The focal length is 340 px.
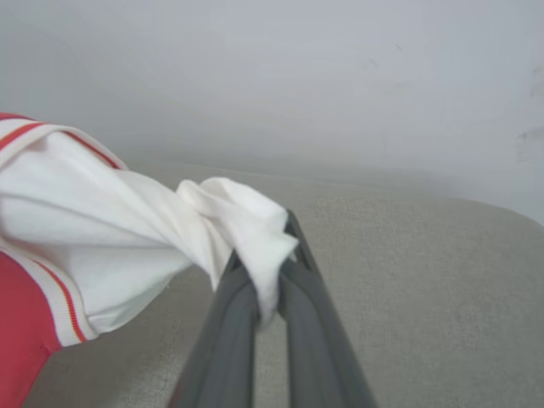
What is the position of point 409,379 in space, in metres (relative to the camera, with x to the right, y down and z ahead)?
(0.111, 0.141, 0.269)

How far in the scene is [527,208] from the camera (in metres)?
0.58

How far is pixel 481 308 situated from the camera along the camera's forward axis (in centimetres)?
31.2

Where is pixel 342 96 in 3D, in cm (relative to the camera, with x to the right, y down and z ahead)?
(9.7, -14.9, 46.1)

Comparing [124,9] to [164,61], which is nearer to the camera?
[124,9]

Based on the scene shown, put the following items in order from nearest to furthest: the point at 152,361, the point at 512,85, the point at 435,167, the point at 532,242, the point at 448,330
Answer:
the point at 152,361 < the point at 448,330 < the point at 532,242 < the point at 512,85 < the point at 435,167

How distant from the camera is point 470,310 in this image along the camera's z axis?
310 millimetres

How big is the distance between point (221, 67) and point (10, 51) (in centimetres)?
30.5

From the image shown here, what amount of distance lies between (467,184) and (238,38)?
0.43 meters

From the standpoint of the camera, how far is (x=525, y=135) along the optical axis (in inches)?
18.66

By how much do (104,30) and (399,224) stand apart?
0.44 m

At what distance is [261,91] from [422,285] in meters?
0.32

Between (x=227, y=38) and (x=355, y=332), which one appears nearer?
(x=355, y=332)

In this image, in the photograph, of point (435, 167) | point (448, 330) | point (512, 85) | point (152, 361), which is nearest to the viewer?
point (152, 361)

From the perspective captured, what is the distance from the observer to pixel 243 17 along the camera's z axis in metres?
0.40

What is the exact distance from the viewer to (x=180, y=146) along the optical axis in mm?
558

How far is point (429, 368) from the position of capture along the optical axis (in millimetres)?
275

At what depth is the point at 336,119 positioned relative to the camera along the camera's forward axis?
489mm

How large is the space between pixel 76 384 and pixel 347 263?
0.823ft

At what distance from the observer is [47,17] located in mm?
414

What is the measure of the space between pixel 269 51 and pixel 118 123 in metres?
0.28

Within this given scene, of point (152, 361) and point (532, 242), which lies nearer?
point (152, 361)

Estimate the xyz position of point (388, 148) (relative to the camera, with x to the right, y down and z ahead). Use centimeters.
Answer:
(17.9, -8.6, 51.8)
